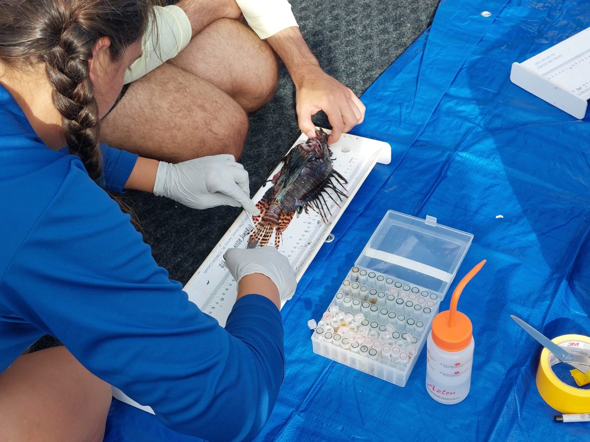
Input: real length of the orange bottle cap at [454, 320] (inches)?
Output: Best guess, 4.7 in.
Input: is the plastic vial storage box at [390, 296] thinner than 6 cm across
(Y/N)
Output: N
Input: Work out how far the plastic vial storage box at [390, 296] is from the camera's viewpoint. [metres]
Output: Depth: 1.160 m.
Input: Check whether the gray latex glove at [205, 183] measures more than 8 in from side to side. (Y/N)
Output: N
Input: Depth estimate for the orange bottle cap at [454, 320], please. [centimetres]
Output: I'd say 98.3 cm.
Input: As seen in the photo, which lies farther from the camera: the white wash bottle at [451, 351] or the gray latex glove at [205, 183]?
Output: I'd go with the gray latex glove.
